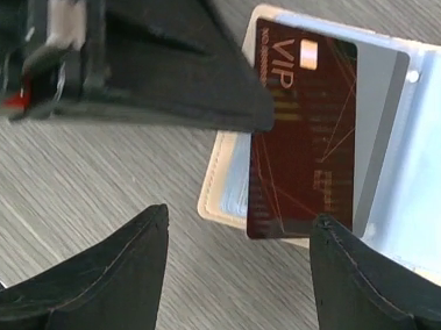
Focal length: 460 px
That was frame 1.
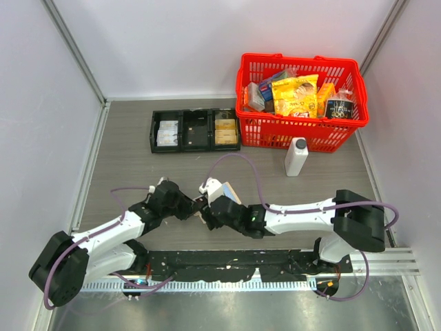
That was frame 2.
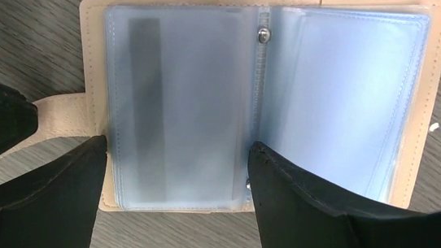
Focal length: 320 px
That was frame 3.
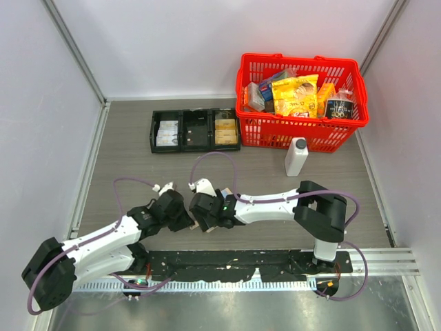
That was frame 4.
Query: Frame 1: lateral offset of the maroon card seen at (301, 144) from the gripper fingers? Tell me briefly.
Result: It's 0.026 m right.
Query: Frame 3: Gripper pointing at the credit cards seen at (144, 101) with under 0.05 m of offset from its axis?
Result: Yes
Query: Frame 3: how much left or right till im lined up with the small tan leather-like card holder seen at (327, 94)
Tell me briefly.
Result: 0.066 m right, more or less.
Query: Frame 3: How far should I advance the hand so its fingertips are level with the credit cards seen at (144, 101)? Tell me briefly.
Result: I'd say 0.011 m.
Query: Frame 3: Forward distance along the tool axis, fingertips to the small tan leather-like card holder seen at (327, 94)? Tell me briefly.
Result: Roughly 0.013 m ahead of the tips.
